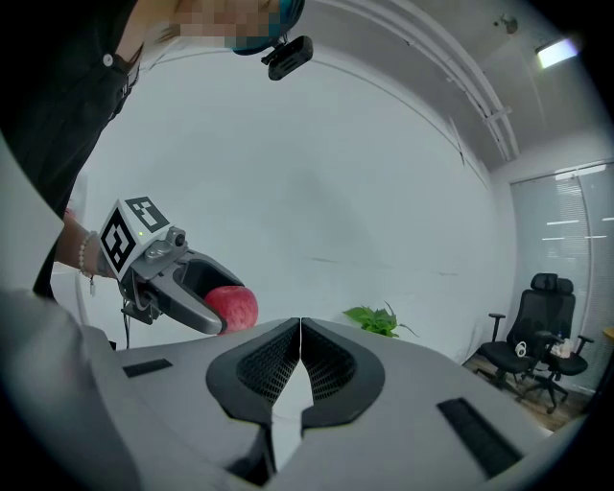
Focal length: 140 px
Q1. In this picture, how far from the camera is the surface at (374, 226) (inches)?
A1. 20 in

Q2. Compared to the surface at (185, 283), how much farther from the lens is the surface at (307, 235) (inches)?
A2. 11 in

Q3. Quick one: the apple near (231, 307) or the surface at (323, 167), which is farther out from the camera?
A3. the surface at (323, 167)

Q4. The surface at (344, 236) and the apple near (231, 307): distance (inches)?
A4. 16 in

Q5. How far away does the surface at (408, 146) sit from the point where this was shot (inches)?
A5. 23 in

